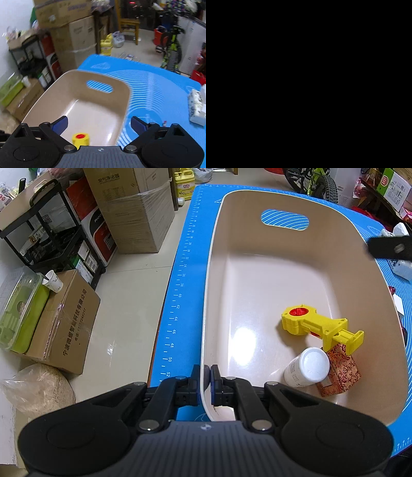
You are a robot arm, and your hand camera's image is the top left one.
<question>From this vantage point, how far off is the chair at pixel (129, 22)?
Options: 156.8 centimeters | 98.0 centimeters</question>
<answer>156.8 centimeters</answer>
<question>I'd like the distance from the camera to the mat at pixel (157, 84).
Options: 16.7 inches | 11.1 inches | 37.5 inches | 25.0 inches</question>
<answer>16.7 inches</answer>
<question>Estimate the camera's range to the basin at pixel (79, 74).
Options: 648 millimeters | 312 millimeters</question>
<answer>312 millimeters</answer>
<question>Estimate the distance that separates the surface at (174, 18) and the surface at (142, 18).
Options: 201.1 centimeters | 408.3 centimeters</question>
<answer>201.1 centimeters</answer>
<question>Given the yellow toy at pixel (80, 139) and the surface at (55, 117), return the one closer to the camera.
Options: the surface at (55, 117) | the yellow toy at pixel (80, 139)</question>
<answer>the yellow toy at pixel (80, 139)</answer>
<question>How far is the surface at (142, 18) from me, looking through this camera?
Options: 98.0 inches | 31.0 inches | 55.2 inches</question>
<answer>98.0 inches</answer>
